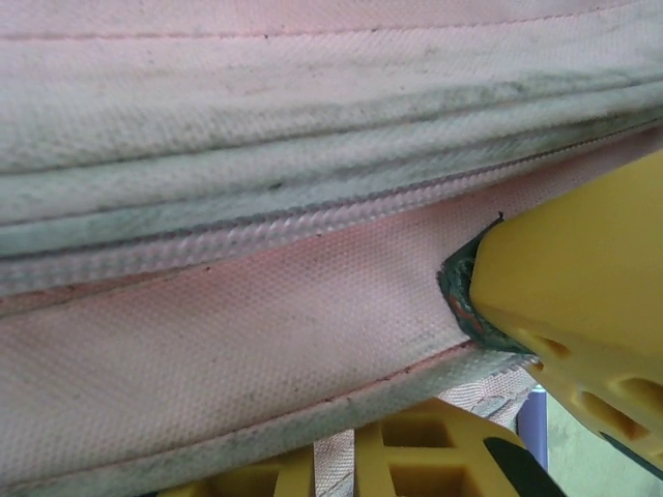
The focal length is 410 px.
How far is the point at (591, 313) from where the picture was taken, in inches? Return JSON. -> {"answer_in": 2.0}
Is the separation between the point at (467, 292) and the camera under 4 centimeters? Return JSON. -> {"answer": false}
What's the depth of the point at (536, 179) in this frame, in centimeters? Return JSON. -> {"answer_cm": 7.8}
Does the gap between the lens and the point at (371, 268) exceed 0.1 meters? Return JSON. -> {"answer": false}
